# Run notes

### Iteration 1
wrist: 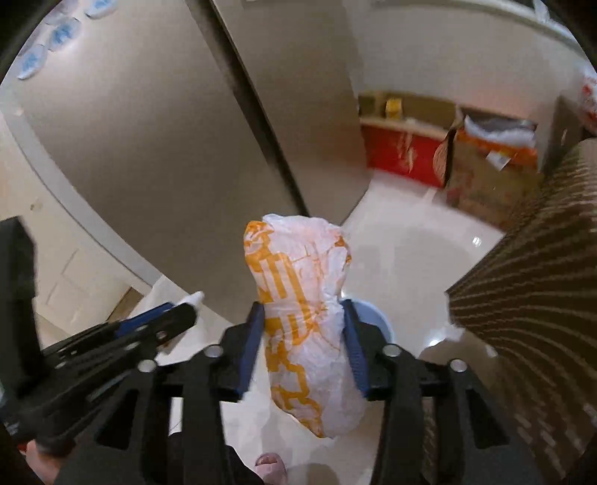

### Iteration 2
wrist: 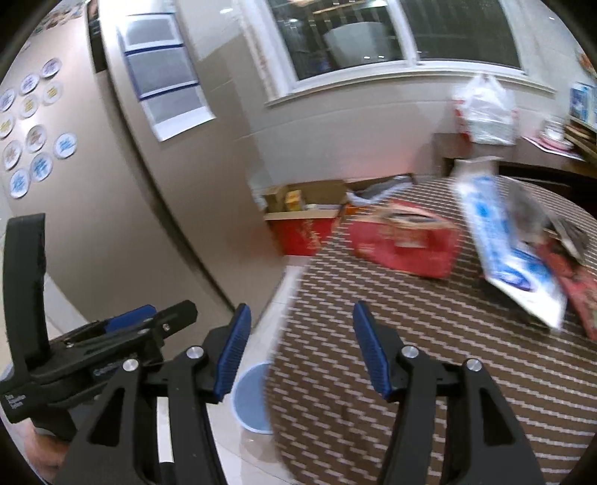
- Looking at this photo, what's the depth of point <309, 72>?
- 41.2 inches
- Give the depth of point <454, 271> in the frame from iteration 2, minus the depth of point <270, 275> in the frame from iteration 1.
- 3.5 inches
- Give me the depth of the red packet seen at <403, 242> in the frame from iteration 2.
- 8.9 inches
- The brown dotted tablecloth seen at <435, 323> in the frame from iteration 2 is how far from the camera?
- 6.7 inches
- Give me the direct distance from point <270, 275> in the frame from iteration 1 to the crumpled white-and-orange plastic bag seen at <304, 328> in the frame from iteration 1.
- 1.3 inches
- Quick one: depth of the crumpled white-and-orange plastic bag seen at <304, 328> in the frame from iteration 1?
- 4.1 inches
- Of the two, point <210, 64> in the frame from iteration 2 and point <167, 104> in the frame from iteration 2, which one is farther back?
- point <210, 64> in the frame from iteration 2
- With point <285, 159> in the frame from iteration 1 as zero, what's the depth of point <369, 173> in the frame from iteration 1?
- 16.4 inches
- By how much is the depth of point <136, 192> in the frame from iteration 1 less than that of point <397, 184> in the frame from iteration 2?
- 22.1 inches
